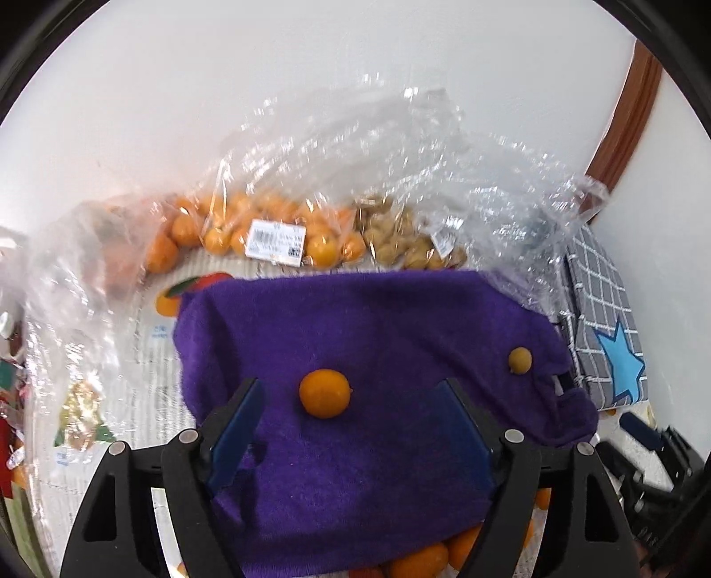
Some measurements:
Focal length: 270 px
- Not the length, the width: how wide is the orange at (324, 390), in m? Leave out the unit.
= 0.034
